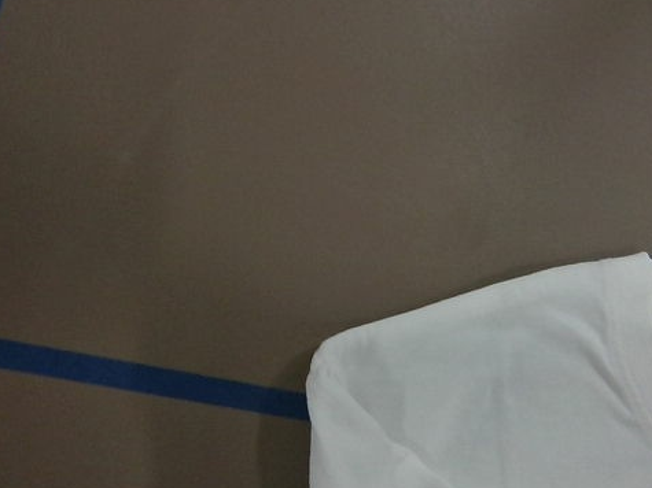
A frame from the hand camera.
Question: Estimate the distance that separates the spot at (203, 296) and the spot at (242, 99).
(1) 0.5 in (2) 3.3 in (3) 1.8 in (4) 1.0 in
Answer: (2) 3.3 in

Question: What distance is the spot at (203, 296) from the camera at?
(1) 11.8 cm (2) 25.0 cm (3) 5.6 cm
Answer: (2) 25.0 cm

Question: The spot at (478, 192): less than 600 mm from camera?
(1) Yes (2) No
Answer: (1) Yes

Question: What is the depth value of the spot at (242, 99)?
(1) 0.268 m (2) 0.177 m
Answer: (1) 0.268 m

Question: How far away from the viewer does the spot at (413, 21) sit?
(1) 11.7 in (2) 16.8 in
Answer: (1) 11.7 in

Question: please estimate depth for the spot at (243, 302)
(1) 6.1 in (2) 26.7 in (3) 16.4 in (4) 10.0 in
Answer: (4) 10.0 in

